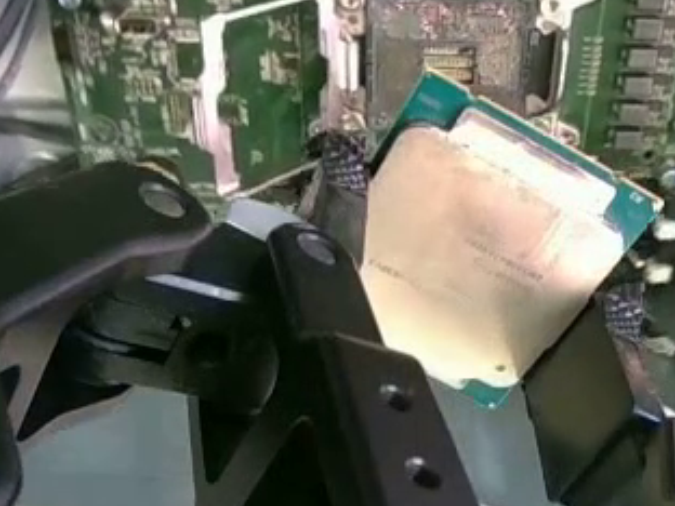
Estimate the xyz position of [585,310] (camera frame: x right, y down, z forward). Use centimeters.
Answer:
(4.3, 1.0, 14.6)

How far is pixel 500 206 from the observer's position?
137 mm

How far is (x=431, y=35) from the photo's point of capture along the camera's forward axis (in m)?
0.308

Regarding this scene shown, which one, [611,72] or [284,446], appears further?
[611,72]

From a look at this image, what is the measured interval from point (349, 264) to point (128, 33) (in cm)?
23.7

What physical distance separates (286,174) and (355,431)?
27.1 cm

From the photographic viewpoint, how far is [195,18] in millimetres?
317

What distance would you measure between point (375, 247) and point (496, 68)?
0.187 meters

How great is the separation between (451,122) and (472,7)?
176mm

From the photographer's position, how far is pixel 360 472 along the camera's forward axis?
0.243ft

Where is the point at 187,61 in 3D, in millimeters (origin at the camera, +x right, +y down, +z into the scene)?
(-54, -70, 326)

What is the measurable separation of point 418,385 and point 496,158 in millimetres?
57

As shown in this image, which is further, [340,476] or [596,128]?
[596,128]

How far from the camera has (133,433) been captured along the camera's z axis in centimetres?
28.5

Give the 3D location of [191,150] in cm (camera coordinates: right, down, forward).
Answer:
(-5.6, -3.9, 34.3)

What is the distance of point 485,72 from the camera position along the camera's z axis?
1.028 ft

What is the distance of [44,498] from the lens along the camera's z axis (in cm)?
24.9

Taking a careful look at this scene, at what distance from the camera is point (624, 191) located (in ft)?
0.467

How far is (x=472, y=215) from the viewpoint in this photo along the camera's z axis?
0.455 ft

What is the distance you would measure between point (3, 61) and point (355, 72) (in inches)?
4.59

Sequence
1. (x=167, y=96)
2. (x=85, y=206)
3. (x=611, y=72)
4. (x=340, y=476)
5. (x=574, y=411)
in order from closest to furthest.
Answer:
(x=340, y=476)
(x=85, y=206)
(x=574, y=411)
(x=611, y=72)
(x=167, y=96)

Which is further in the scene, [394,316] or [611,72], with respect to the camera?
[611,72]

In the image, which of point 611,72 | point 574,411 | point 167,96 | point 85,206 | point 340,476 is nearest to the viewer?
point 340,476
